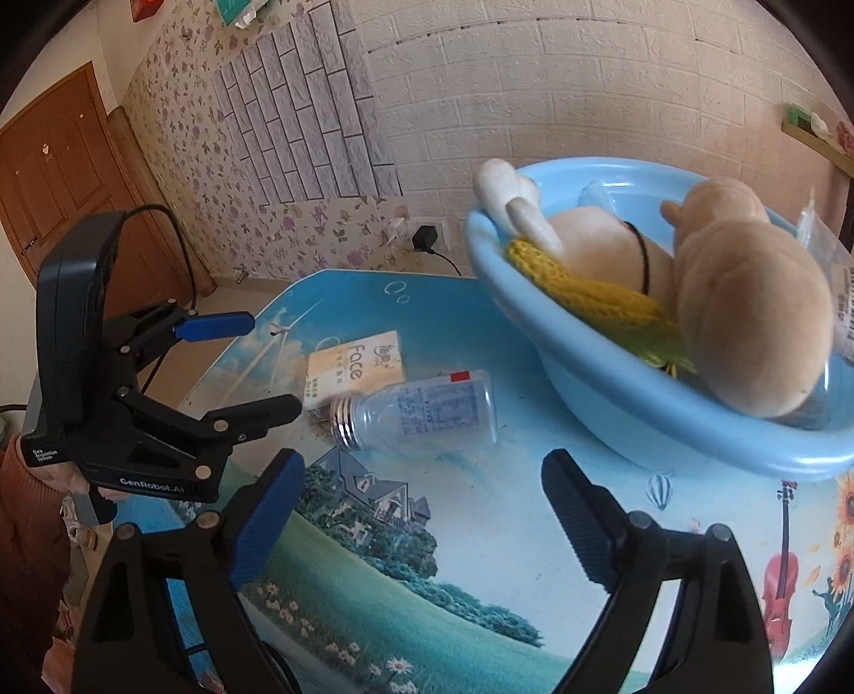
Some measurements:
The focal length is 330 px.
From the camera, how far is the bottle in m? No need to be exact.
0.15 metres
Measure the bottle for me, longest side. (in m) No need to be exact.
0.08 metres
